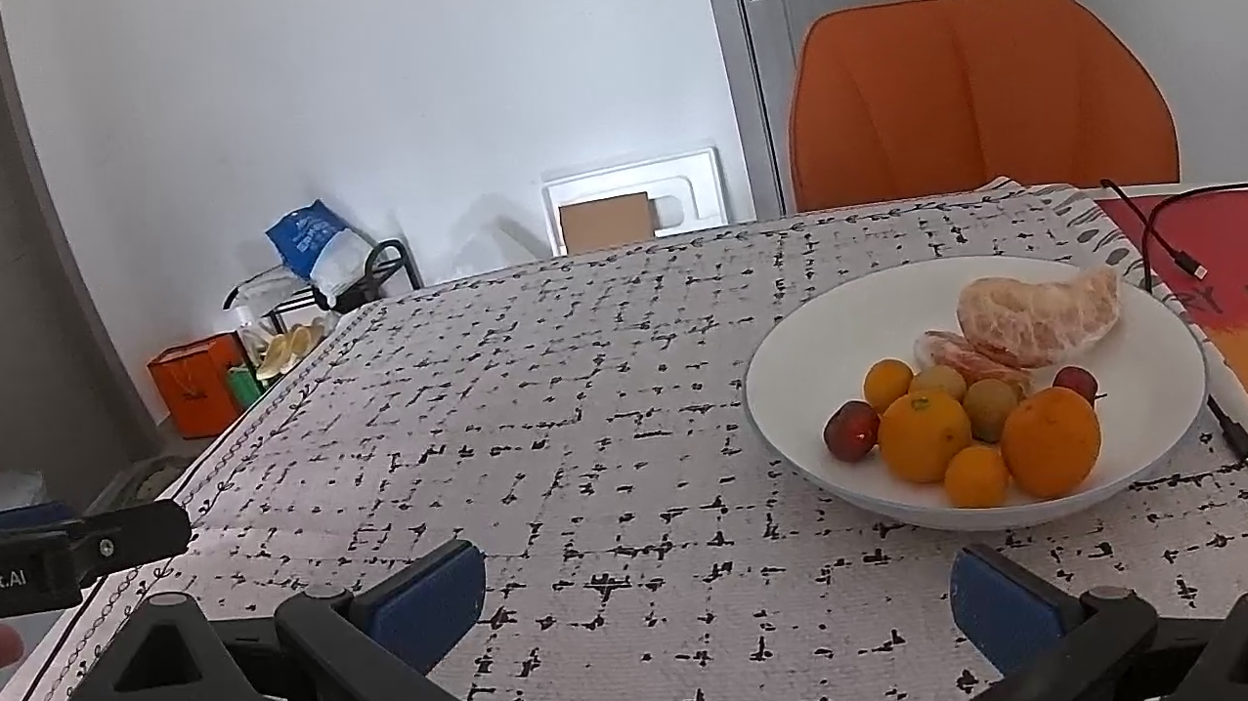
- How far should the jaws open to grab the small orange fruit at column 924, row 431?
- 32 mm.
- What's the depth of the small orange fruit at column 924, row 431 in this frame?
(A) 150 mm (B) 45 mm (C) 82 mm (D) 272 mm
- D
